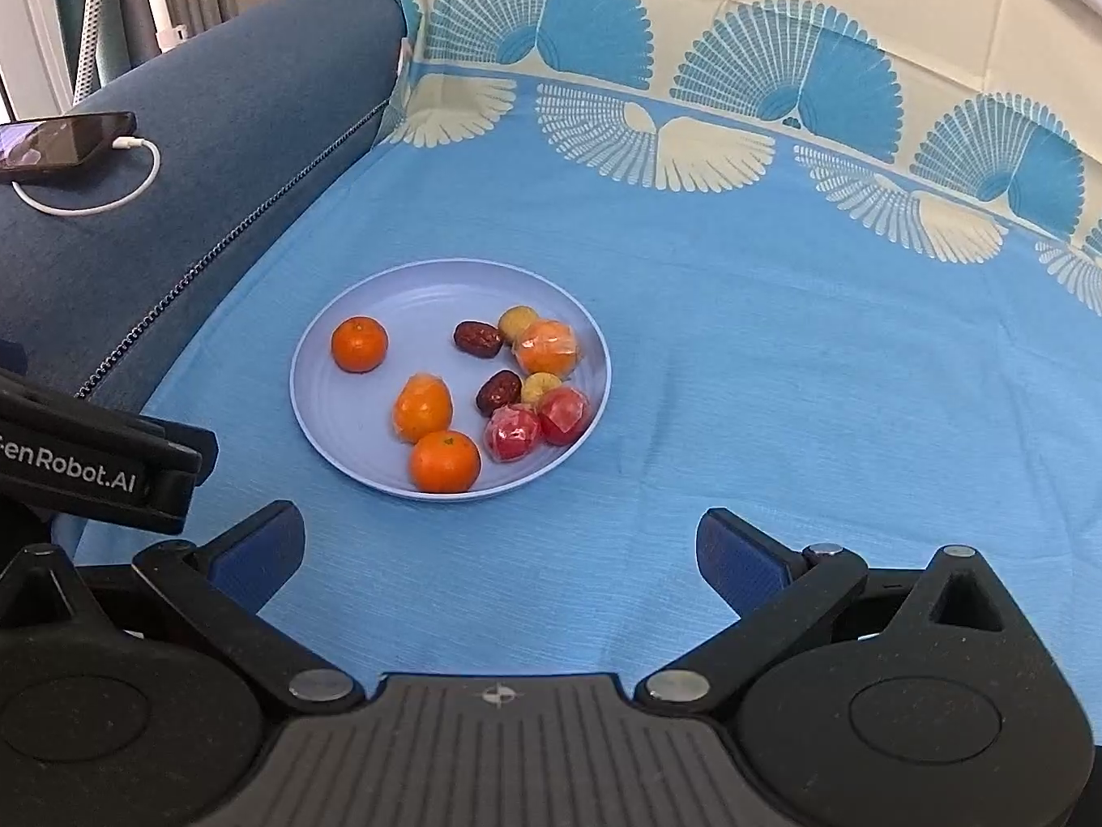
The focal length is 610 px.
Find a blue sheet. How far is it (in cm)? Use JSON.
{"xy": [828, 382], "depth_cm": 39.0}
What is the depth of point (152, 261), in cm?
37.0
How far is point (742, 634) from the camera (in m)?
0.067
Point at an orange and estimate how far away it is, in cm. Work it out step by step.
Location: (446, 459)
Endpoints: (409, 462), (480, 462)
Apparent span = 480 − 409 = 71 px
Actual span ≈ 3.9 cm
Depth = focal length × actual span ÷ apparent span = 610 × 3.9 ÷ 71 = 33.5 cm
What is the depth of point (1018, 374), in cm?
38.0
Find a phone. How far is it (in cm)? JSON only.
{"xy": [22, 151], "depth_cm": 30.8}
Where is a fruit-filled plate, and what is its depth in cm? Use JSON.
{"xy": [423, 404], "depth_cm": 34.5}
